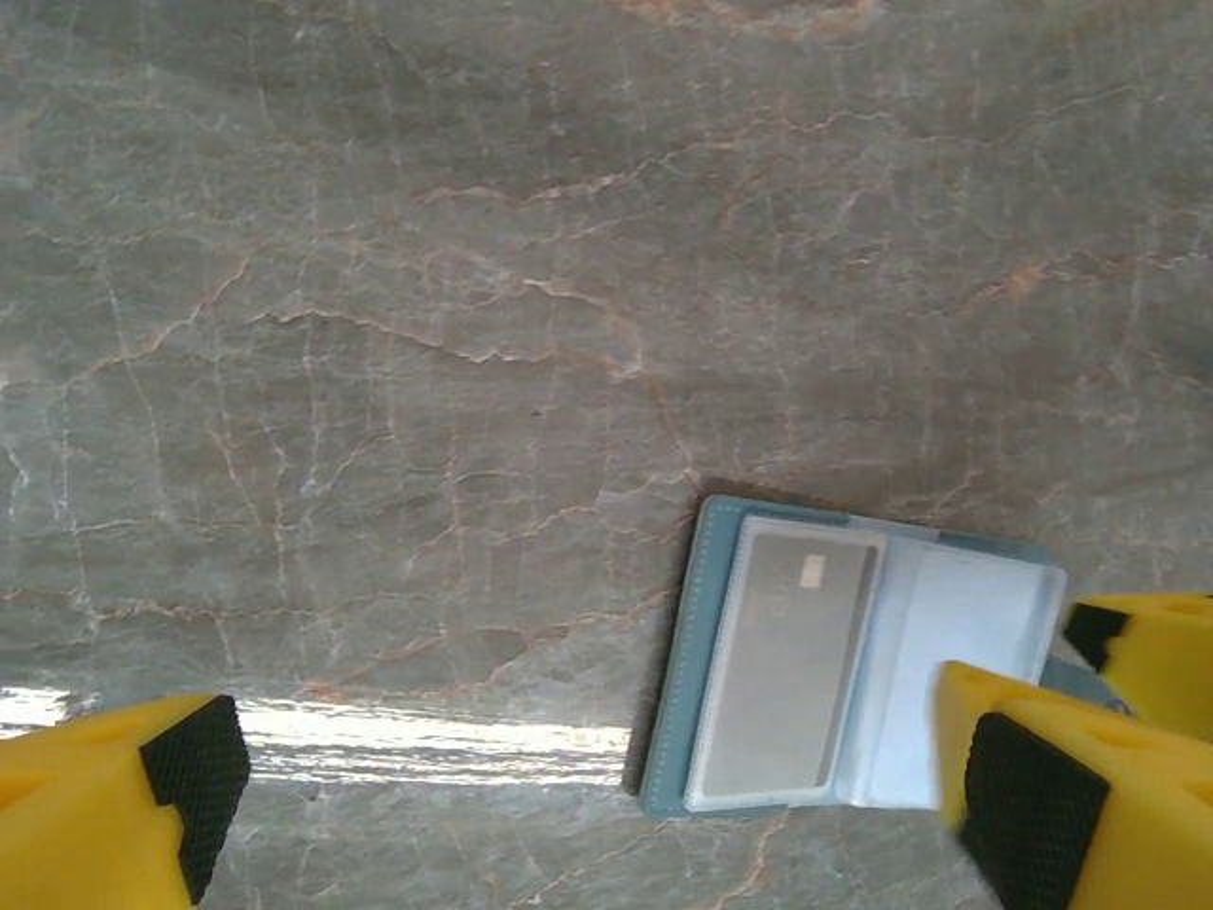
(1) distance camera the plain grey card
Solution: From the lens, the plain grey card is about 24.1 centimetres away.
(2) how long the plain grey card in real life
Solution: The length of the plain grey card is about 8.9 centimetres.
